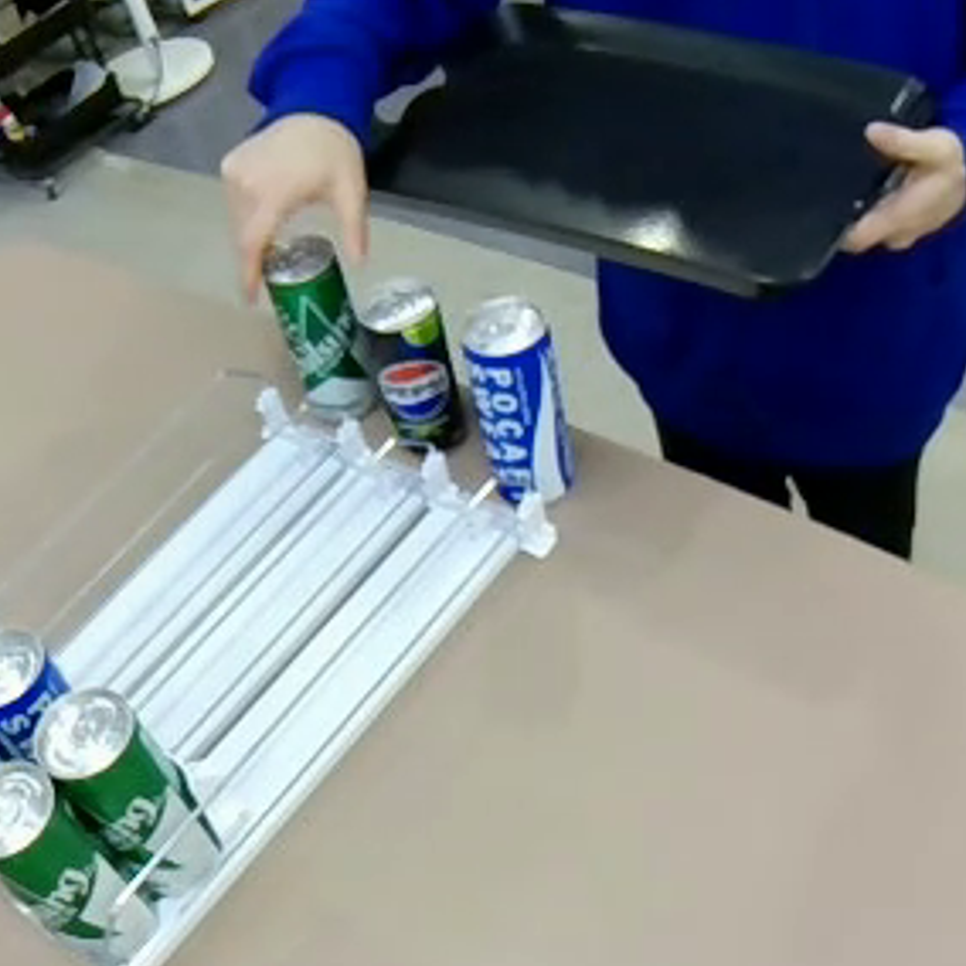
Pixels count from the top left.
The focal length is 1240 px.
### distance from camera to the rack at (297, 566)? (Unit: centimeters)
79.3

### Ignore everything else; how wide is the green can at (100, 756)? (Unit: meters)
0.052

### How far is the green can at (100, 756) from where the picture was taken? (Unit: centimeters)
56.8

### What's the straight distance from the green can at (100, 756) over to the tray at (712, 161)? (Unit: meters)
0.546

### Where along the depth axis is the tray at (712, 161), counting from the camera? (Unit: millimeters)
738

